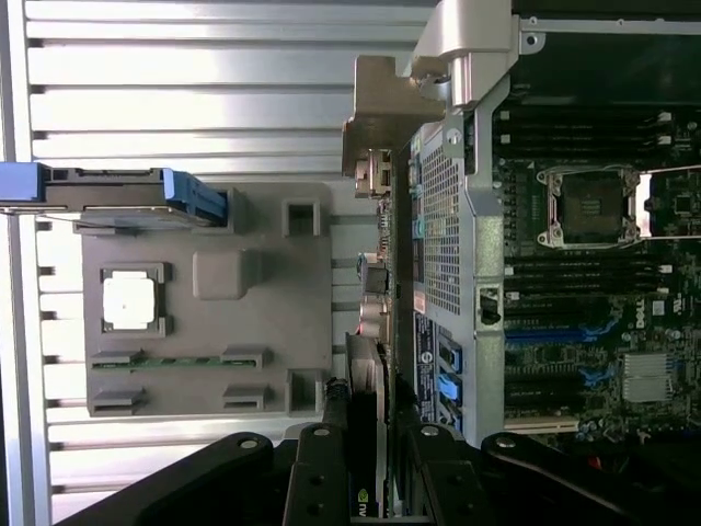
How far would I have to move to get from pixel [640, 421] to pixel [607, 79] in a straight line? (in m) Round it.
0.31 m

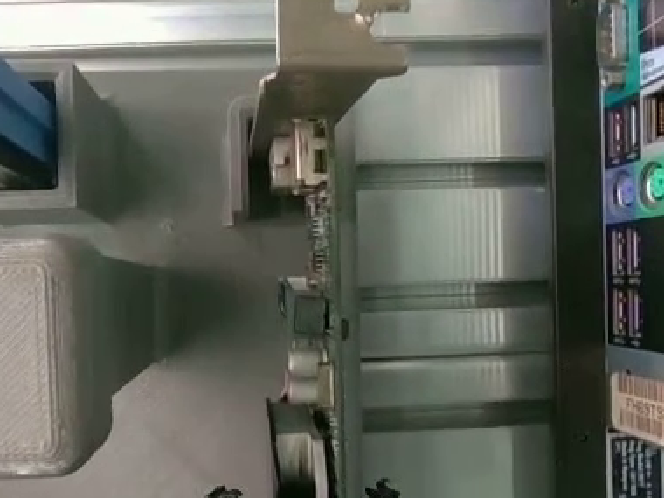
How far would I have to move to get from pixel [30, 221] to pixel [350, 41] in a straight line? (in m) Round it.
0.13 m

